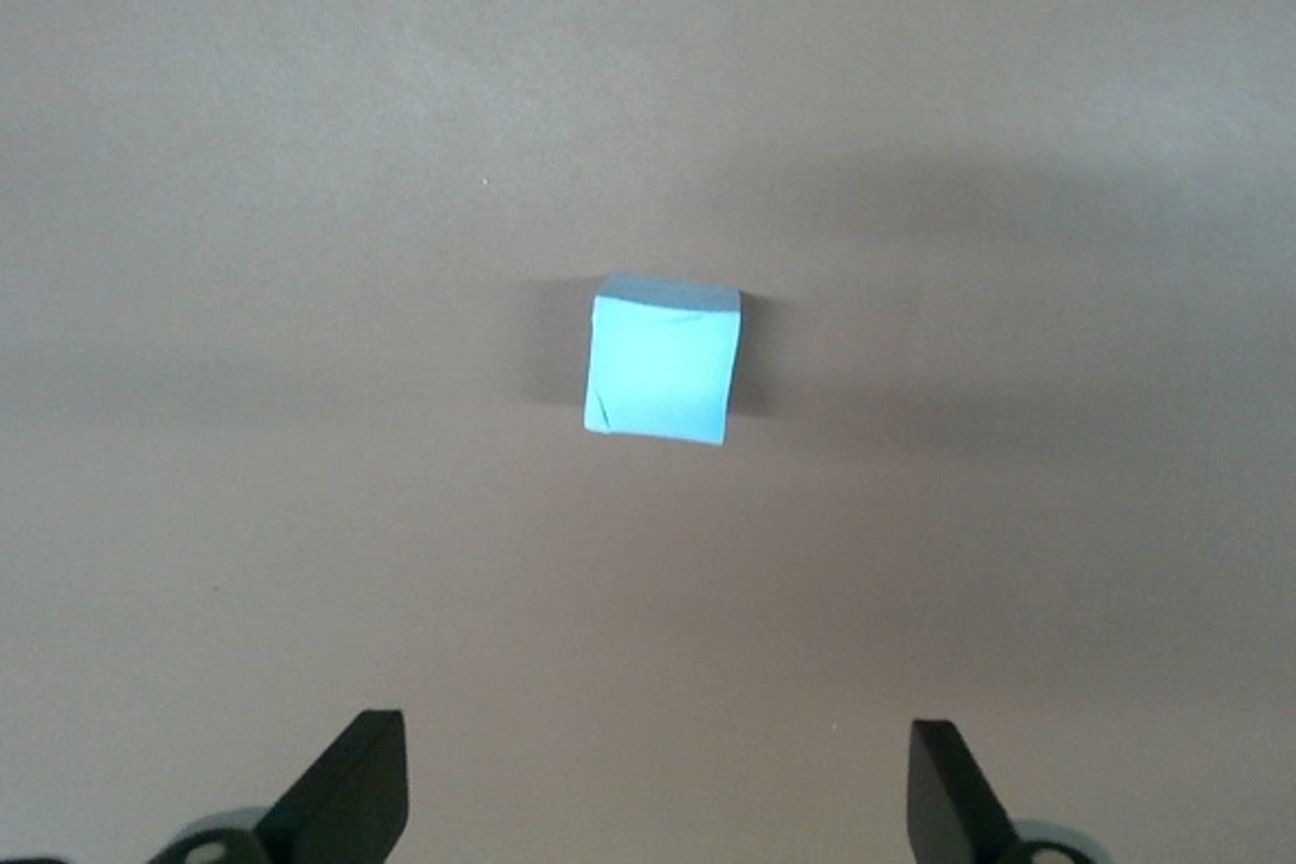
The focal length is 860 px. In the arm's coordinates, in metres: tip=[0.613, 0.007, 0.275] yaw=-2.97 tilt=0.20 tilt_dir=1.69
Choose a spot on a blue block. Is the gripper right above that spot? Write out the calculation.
Blue block: at (664, 336)
Going straight down, the gripper lands at: (693, 439)
Error right in the picture ≈ -0.011 m
Error up in the picture ≈ 0.047 m
Picture right, in the arm's axes = (cos(yaw), sin(yaw)) = (cos(-2.97), sin(-2.97)) = (-0.985, -0.171)
Picture up, in the arm's axes = (-sin(yaw), cos(yaw)) = (0.171, -0.985)
Move = error right · picture right + error up · picture up = -0.011 · (-0.985, -0.171) + 0.047 · (0.171, -0.985) = (0.019, -0.044) m
Target = tip + move = (0.613, 0.007) + (0.019, -0.044) = (0.632, -0.037) m
Length of the move = √(0.019² + (-0.044)²) = 0.048 m
Lined up (within 0.02 m)? 0.048 ≥ 0.02, so no
